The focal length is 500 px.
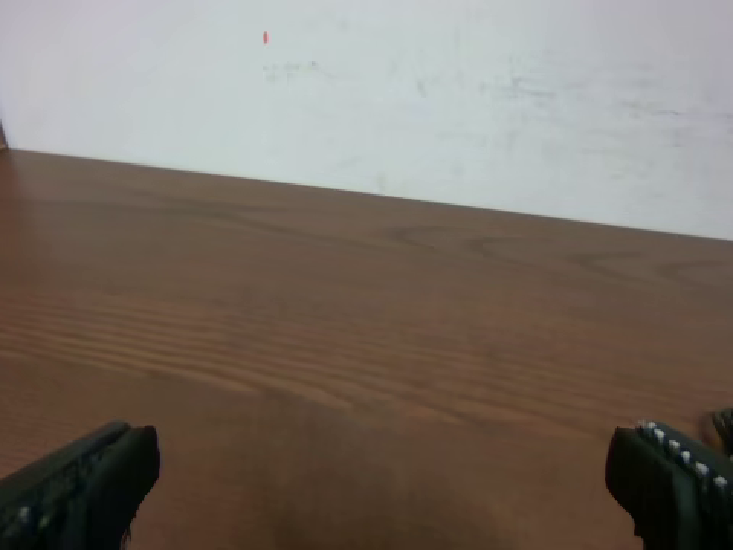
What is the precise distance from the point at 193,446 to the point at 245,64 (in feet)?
1.43

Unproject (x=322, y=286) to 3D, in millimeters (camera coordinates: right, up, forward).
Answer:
(-38, -10, 438)

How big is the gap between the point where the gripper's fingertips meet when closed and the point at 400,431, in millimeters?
221

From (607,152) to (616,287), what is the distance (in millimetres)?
174

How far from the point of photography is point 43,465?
2.86 inches

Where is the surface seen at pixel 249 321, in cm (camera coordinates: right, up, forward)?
(-9.0, -3.6, 38.9)

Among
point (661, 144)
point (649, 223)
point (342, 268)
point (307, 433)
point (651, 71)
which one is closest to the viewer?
point (307, 433)

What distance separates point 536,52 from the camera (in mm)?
511

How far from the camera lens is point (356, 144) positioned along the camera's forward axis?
0.59m

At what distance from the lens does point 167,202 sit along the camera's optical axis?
55.7cm

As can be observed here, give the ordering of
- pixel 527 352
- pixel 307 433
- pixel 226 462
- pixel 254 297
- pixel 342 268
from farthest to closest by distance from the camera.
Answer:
pixel 342 268 → pixel 254 297 → pixel 527 352 → pixel 307 433 → pixel 226 462

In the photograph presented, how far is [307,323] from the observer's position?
39.2cm

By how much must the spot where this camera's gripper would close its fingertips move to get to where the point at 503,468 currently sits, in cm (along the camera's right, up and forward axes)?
(7.7, -8.0, 19.2)

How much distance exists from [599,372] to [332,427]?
0.20 meters

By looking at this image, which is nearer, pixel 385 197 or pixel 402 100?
pixel 402 100

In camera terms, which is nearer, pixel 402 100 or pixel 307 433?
pixel 307 433

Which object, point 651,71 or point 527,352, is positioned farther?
point 651,71

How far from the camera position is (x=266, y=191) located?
0.60m

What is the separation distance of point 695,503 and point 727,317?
465 mm

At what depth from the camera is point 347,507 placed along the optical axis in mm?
261

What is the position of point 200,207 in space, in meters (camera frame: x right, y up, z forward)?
(-0.182, 0.075, 0.555)

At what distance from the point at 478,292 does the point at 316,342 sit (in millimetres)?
160

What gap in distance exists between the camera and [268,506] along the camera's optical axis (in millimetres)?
259

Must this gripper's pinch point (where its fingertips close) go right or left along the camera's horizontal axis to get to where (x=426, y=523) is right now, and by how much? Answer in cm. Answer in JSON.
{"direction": "right", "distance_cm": 2.8}

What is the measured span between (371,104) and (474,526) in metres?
0.45

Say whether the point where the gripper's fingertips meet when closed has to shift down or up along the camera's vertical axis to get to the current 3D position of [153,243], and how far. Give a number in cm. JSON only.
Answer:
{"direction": "up", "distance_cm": 6.4}

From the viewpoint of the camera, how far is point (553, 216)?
597mm
